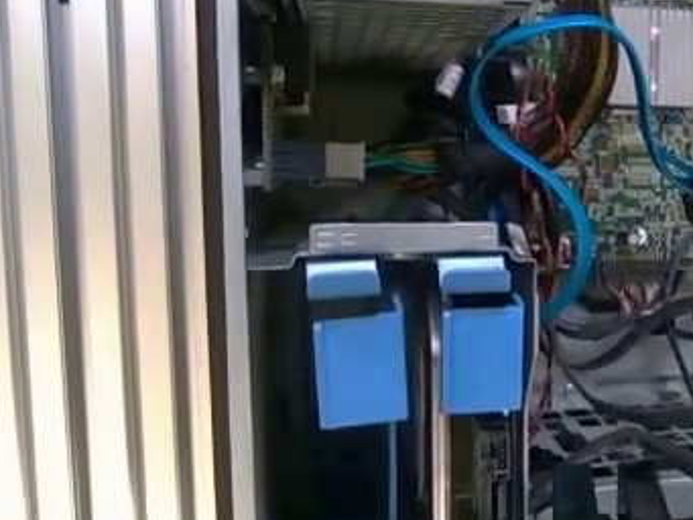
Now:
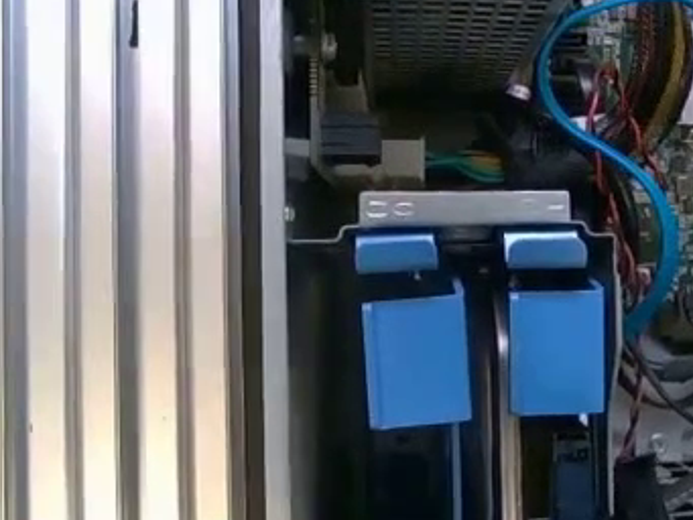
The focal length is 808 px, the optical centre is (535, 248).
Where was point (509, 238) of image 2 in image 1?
[442, 265]
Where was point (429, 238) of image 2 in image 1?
[372, 265]
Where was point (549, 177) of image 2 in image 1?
[480, 167]
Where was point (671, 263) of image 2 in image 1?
[586, 256]
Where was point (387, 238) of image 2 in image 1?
[334, 266]
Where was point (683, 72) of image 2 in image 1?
[606, 76]
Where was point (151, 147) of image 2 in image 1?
[89, 111]
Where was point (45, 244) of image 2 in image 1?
out of view
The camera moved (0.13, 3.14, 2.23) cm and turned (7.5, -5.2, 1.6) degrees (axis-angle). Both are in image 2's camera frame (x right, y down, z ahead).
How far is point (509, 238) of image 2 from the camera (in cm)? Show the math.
In image 1: (442, 265)
Lens distortion: small
With the camera's turn undone = (442, 265) rotated by (-7.5, 5.2, -1.6) degrees = (517, 373)
Disparity in y = 373 − 238 = 135 px
Pixels from centre = 373 − 248 = 125 px
Depth = (focal length × move down − pixels from centre × move ahead) ÷ disparity = (808 × 3.14 − 125 × 2.23) ÷ 135 = (2537.12 − 278.75) ÷ 135 = 2258.37 ÷ 135 = 16.7 cm
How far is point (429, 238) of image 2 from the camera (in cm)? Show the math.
In image 1: (372, 265)
Lens distortion: small
With the camera's turn undone = (372, 265) rotated by (-7.5, 5.2, -1.6) degrees = (448, 374)
Disparity in y = 374 − 238 = 136 px
Pixels from centre = 374 − 248 = 126 px
Depth = (focal length × move down − pixels from centre × move ahead) ÷ disparity = (808 × 3.14 − 126 × 2.23) ÷ 136 = (2537.12 − 280.98) ÷ 136 = 2256.14 ÷ 136 = 16.6 cm
